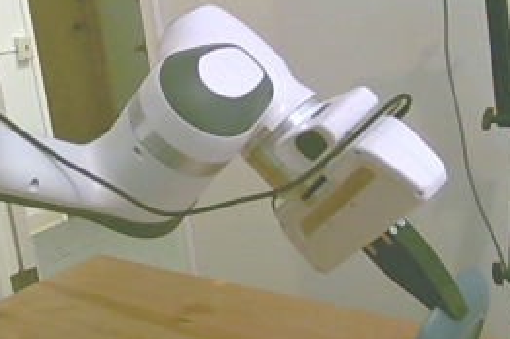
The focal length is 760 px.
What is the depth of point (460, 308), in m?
0.647
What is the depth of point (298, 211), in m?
0.706
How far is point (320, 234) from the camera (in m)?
0.703
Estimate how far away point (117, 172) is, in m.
0.621
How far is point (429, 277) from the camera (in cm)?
64.3
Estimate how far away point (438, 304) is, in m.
0.653
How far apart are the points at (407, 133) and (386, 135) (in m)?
0.018
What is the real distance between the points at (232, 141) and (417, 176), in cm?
14.2
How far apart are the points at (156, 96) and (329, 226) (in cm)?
21.3
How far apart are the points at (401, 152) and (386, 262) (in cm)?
12.7
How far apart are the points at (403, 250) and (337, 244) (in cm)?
6.8
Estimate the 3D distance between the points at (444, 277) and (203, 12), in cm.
30.6
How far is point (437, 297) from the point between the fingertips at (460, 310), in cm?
2.7
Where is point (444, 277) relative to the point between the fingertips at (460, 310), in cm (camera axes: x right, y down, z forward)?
-1.5, -2.9, -0.6
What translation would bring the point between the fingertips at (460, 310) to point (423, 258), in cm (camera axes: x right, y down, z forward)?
-3.4, -4.6, -0.9
